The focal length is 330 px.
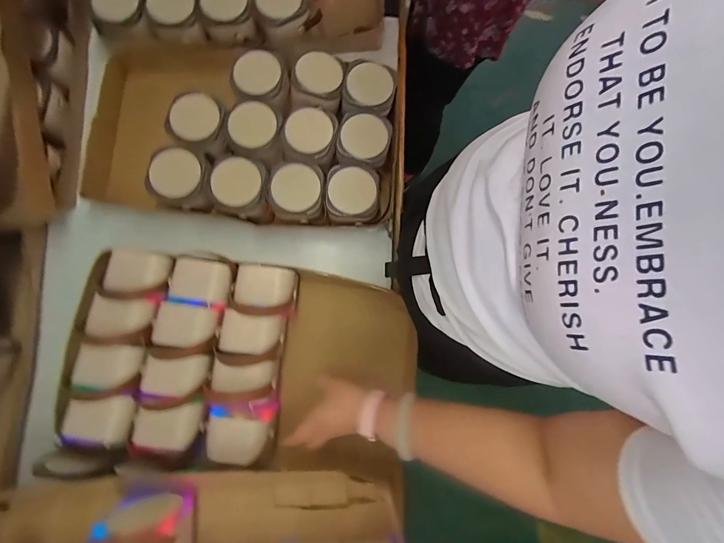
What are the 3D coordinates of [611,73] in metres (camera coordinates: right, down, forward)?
(0.140, -0.111, 0.188)

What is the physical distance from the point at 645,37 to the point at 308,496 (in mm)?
563

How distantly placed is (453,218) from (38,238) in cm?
62.0

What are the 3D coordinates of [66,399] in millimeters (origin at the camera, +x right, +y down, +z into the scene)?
(-404, 176, 457)

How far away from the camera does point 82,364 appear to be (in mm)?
472

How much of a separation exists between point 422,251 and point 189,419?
39.4cm

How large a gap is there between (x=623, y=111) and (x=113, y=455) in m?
0.677

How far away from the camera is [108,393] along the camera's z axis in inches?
18.17

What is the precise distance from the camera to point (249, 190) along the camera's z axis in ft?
1.754

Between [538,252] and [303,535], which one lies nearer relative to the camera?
[538,252]

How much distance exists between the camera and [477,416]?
36.8 centimetres

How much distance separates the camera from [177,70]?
620 mm

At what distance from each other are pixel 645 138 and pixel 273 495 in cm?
53.7

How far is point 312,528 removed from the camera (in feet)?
1.467

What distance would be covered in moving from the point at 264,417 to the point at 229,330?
0.442ft

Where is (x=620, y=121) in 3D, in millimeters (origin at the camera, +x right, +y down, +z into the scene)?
(140, -81, 182)

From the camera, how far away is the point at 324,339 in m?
0.600

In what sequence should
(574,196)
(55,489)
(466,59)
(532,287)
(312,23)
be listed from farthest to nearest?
(466,59), (312,23), (55,489), (532,287), (574,196)

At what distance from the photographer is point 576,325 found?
188 millimetres

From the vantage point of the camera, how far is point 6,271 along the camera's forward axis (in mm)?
557

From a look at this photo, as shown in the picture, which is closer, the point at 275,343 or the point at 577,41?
the point at 577,41

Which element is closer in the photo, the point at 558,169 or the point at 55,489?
the point at 558,169

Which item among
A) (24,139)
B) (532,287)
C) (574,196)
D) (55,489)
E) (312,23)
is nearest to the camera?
(574,196)
